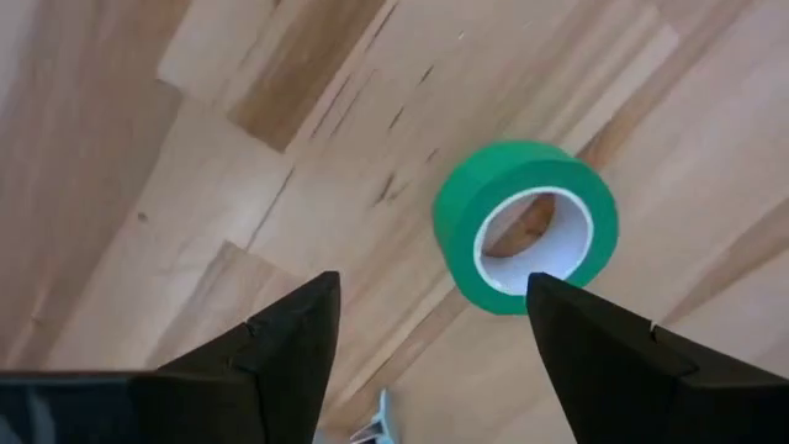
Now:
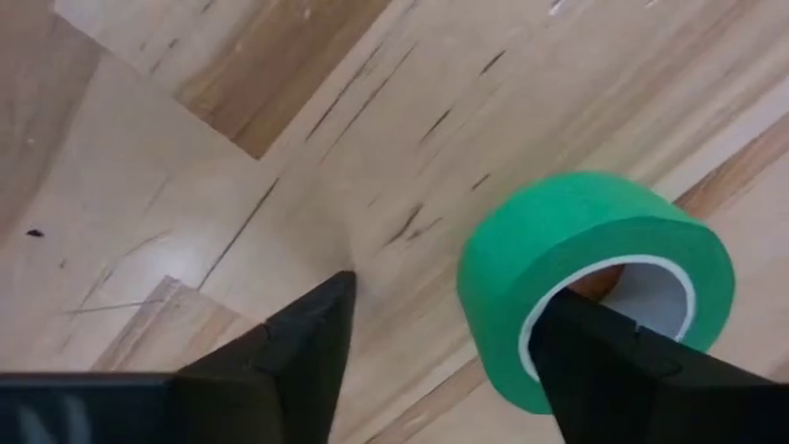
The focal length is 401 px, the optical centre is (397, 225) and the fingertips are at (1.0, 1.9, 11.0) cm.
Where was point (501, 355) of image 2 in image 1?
[463, 269]
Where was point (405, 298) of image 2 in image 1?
[391, 245]
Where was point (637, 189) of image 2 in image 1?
[542, 146]
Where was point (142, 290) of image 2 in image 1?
[210, 252]
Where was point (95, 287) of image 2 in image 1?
[180, 253]
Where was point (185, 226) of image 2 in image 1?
[236, 204]
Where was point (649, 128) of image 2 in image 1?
[545, 106]
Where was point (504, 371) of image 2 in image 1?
[468, 280]
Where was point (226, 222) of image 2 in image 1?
[263, 199]
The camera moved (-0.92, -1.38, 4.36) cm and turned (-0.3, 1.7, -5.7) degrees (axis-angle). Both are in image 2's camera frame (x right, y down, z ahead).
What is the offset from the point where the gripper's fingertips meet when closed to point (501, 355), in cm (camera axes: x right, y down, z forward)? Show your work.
In image 1: (463, 269)
Lens distortion: small
Corrected for the turn = (463, 269) rotated by (0.3, -1.7, 5.7) degrees = (446, 272)
Parallax in y = 272 - 355 = -83 px
Pixels from centre = 272 - 225 = 47 px
Depth = (focal length * move down - pixels from centre * move ahead) / parallax = (401 * (-1.38) - 47 * 4.36) / (-83) = (-553.38 - 204.92) / (-83) = -758.3 / (-83) = 9.1 cm
Right of the camera = (x - centre x) * depth / focal length = (501 - 397) * 9.1 / 401 = 2.4 cm
Down from the camera = (y - centre y) * depth / focal length = (355 - 225) * 9.1 / 401 = 3.0 cm
From the fingertips = (right, down, depth) - fingertips = (2.4, 3.0, 9.1) - (1.0, 1.9, 11.0) = (1.4, 1.1, -1.9) cm
Between the fingers? yes
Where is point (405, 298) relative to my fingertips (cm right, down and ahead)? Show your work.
In image 1: (391, 245)
Lens distortion: small
Corrected for the turn = (391, 245) rotated by (0.3, -1.7, 5.7) degrees = (377, 242)
Parallax in y = 242 - 298 = -56 px
Pixels from centre = 242 - 225 = 17 px
Depth = (focal length * move down - pixels from centre * move ahead) / parallax = (401 * (-1.38) - 17 * 4.36) / (-56) = (-553.38 - 74.12) / (-56) = -627.5 / (-56) = 11.2 cm
Right of the camera = (x - centre x) * depth / focal length = (405 - 397) * 11.2 / 401 = 0.2 cm
Down from the camera = (y - centre y) * depth / focal length = (298 - 225) * 11.2 / 401 = 2.0 cm
From the fingertips = (right, down, depth) - fingertips = (0.2, 2.0, 11.2) - (1.0, 1.9, 11.0) = (-0.8, 0.1, 0.2) cm
Between the fingers? yes
